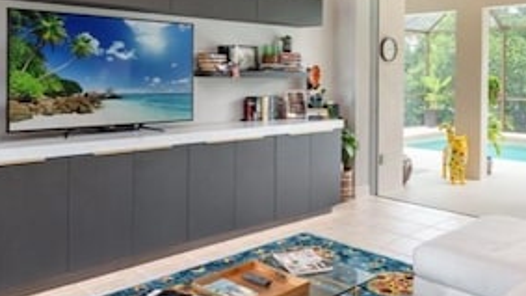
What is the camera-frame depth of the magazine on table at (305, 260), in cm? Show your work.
Edges: (274, 261), (331, 255)
Physical span parallel to the image plane ≈ 27.5 cm
Span in pixels = √((331 − 274)² + (261 − 255)²) = 57 px
Focal length ≈ 530 px
Depth = focal length × physical span ÷ span in pixels = 530 × 27.5 ÷ 57 = 255.7 cm
